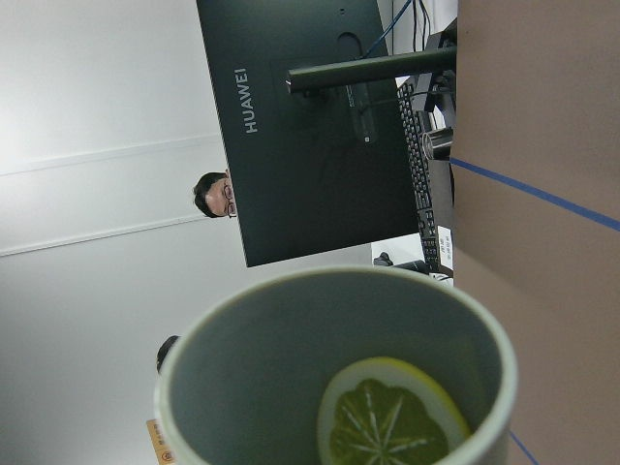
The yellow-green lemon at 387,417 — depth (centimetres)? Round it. Approximately 14 cm
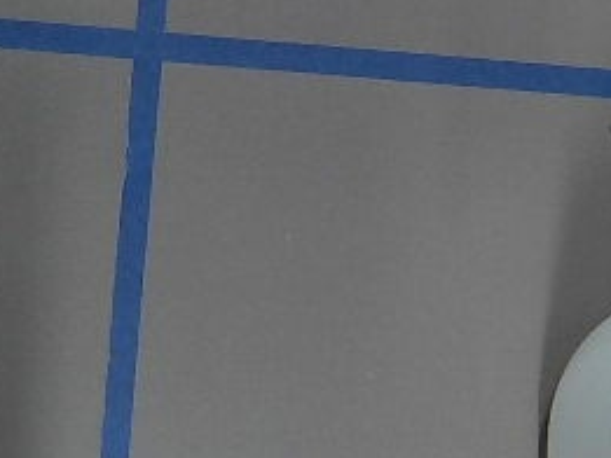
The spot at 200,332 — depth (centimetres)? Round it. Approximately 37 cm
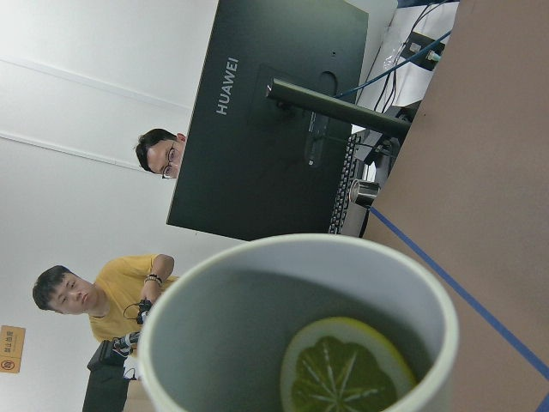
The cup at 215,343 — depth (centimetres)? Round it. Approximately 14 cm
